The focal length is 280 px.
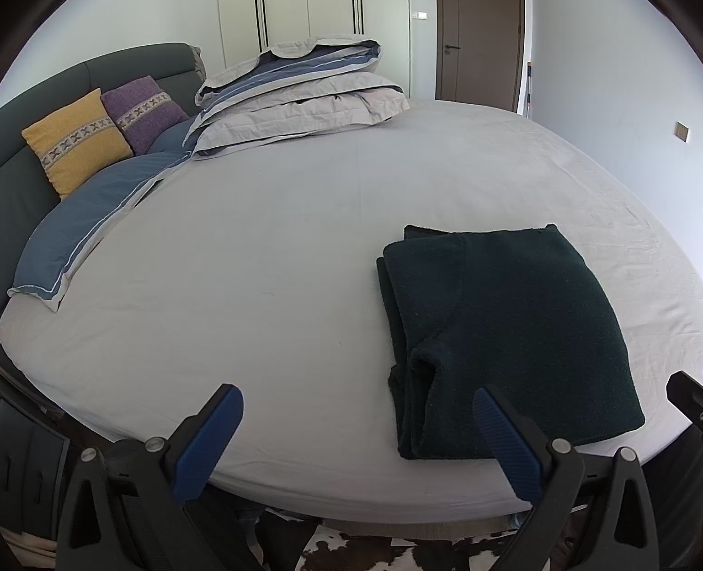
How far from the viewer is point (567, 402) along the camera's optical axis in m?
0.157

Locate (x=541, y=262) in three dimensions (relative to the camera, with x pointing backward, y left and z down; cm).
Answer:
(-24.9, -20.1, -2.8)

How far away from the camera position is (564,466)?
0.049 m

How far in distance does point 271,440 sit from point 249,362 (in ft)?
0.250

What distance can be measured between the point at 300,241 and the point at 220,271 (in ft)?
0.363

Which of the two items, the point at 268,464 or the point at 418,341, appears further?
the point at 418,341

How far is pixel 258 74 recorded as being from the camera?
73.9 centimetres

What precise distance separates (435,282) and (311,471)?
199 millimetres

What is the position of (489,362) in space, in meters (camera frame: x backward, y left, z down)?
(-0.195, -0.107, 0.059)

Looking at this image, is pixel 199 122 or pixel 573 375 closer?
pixel 573 375

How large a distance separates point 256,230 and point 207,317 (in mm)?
161

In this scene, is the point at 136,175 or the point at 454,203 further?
the point at 136,175

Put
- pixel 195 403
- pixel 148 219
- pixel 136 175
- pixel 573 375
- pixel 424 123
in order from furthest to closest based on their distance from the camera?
pixel 424 123 > pixel 136 175 > pixel 148 219 > pixel 195 403 > pixel 573 375

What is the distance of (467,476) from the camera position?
0.156 metres

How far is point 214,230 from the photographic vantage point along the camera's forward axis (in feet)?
1.331

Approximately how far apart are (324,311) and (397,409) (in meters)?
0.119

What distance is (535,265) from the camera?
0.248m

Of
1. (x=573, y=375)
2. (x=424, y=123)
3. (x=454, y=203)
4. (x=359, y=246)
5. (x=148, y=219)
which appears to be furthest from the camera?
(x=424, y=123)

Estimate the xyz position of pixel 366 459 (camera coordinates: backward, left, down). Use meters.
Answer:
(-0.174, -0.010, 0.123)

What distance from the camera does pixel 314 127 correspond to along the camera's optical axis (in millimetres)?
728

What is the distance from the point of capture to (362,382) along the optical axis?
8.60 inches

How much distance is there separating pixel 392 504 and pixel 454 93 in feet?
10.468

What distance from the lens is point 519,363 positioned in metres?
0.189
